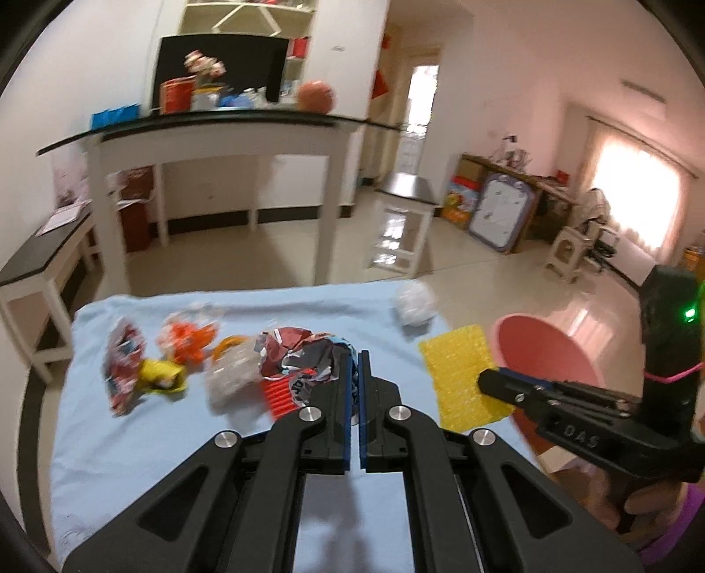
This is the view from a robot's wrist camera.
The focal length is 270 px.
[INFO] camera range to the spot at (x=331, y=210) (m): 0.72
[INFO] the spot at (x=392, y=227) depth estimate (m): 2.07
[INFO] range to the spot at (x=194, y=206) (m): 1.47
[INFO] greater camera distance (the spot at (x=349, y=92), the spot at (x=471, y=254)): spot at (x=471, y=254)
